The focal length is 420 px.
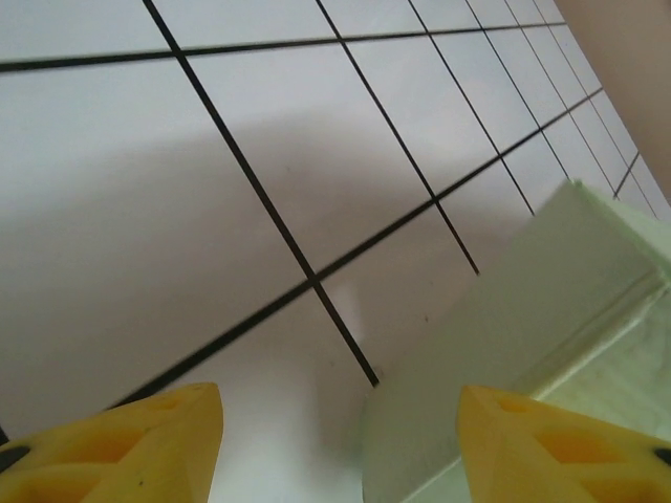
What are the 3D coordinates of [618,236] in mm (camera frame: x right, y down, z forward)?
(61, -4, 88)

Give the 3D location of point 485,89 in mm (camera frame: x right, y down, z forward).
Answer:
(118, -127, 318)

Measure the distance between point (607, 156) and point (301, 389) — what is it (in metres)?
0.475

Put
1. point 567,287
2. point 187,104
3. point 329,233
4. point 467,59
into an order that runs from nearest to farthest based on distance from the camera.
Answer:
1. point 567,287
2. point 187,104
3. point 329,233
4. point 467,59

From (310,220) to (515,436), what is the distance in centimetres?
11.6

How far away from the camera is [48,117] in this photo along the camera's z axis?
0.396 ft

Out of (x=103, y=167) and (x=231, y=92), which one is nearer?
(x=103, y=167)

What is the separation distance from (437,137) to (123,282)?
0.196 m

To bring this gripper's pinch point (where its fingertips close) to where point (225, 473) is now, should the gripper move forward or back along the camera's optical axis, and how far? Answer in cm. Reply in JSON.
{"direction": "forward", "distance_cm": 2.4}

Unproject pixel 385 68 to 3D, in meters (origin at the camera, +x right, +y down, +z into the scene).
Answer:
(0.030, -0.108, 0.240)

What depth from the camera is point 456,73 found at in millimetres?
295

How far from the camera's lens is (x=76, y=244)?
0.114 m

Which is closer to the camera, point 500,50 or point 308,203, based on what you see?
point 308,203

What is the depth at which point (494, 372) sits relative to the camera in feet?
0.339

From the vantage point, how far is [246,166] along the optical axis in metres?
0.158

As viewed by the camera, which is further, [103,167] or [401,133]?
[401,133]

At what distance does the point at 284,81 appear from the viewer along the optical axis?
0.609 ft

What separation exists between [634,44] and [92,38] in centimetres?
67.7

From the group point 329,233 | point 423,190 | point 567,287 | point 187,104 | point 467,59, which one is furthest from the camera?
point 467,59

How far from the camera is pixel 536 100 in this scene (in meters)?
0.380

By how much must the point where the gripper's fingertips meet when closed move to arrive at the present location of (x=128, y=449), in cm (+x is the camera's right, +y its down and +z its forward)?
(-3.8, 0.0, -2.1)

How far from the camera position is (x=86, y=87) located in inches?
5.13

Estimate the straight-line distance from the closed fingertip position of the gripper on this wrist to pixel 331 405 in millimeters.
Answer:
55

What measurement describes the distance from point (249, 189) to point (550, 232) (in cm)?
10.2

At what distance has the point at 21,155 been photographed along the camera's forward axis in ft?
0.371

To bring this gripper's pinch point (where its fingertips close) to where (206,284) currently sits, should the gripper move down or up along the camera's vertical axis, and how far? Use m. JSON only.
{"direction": "up", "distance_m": 0.024}

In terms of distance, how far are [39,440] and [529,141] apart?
36.1cm
